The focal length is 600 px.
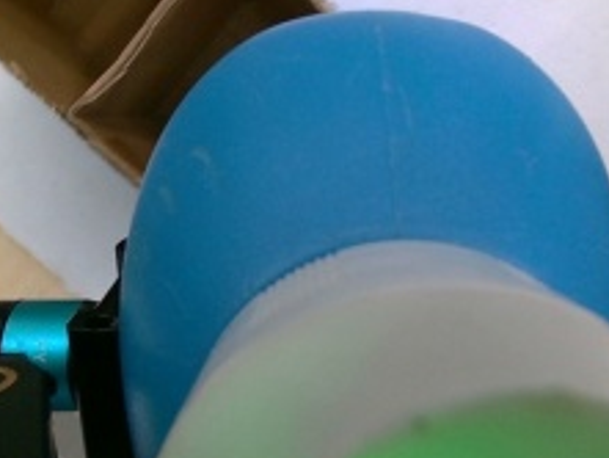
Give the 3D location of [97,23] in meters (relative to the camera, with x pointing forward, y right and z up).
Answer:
(0.375, -0.129, 0.128)

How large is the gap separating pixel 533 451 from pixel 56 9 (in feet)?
1.279

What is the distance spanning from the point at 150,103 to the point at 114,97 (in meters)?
0.090

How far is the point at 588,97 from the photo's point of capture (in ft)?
1.276

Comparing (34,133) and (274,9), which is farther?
(34,133)

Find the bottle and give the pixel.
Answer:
(367,186)

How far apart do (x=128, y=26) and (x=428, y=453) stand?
0.370 m

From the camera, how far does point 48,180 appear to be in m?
0.399

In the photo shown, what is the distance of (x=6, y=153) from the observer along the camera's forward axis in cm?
39.6

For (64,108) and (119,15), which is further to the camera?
(119,15)

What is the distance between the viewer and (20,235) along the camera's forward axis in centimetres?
40.6

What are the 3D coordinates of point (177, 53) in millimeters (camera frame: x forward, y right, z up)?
(309, -65, 89)

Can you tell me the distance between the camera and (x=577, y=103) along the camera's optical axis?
0.390 meters

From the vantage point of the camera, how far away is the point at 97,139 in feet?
0.737

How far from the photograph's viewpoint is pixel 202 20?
0.304 meters

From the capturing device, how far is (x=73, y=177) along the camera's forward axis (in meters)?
0.399

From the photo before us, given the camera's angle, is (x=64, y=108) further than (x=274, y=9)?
No

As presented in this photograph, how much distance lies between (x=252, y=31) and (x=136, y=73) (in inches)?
5.56
